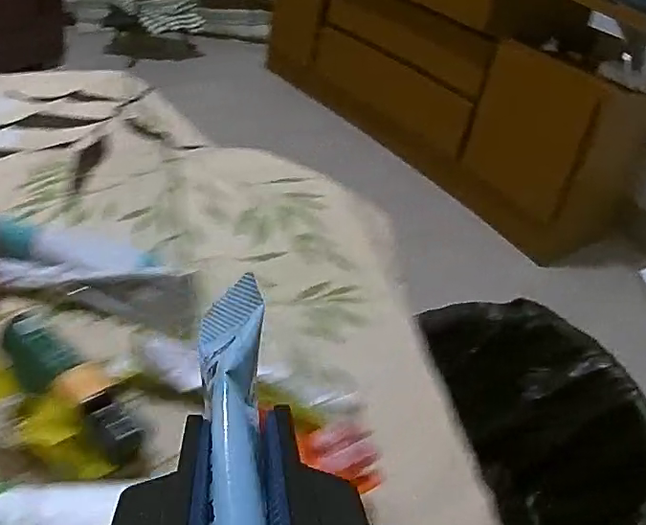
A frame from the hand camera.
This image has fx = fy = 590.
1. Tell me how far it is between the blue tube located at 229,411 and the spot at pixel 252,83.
209.5 cm
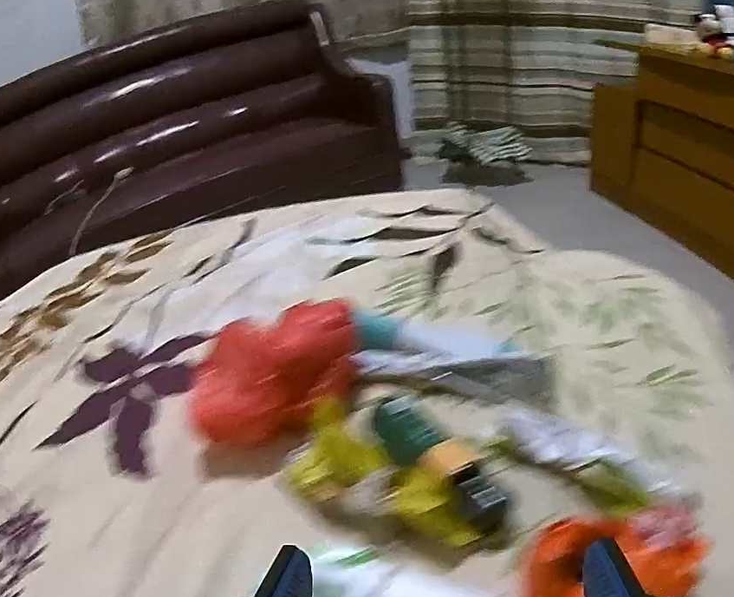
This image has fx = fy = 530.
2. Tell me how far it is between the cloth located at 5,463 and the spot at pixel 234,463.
16.0 cm
